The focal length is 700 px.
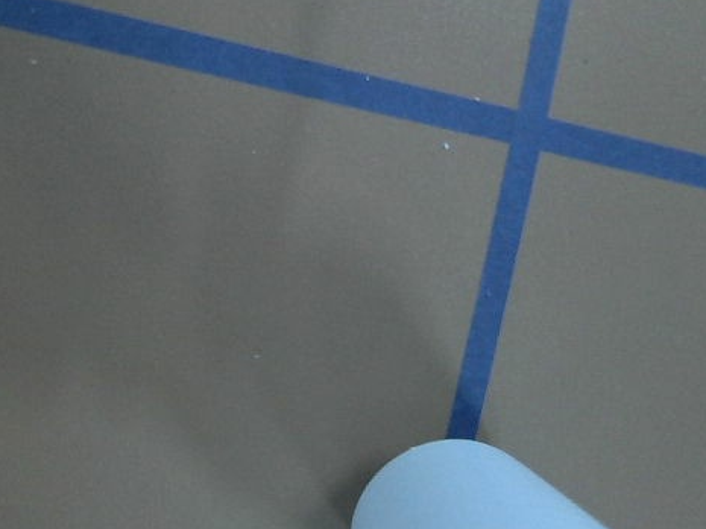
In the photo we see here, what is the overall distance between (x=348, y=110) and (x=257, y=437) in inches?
3.93

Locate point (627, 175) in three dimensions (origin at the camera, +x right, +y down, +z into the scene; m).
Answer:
(0.086, -0.028, 0.228)

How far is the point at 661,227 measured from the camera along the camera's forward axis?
23.2 centimetres

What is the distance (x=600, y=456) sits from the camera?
235 mm

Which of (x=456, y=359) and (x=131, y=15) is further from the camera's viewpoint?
(x=456, y=359)

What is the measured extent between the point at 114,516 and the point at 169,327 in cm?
5.8

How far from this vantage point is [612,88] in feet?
0.736

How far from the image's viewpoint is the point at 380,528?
0.539 ft

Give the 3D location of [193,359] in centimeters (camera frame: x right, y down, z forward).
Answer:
(-4.6, 2.8, 20.2)

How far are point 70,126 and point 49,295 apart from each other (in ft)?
0.153

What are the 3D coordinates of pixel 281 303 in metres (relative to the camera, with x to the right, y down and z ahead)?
(-0.021, 0.011, 0.206)

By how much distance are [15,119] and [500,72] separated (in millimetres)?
138

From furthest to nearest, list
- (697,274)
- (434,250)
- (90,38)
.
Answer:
(697,274), (434,250), (90,38)

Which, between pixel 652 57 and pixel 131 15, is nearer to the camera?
pixel 131 15

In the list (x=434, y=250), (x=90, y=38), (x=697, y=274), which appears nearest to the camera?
(x=90, y=38)

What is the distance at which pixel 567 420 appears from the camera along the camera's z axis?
231mm

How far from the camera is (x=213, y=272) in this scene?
7.92 inches

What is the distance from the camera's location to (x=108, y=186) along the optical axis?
0.193m

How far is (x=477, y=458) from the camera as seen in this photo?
0.611 feet

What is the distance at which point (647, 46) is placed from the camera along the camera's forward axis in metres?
0.226

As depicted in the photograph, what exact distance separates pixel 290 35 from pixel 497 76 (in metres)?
0.062

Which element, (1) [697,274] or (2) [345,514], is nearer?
(2) [345,514]

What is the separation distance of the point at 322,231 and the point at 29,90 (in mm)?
88
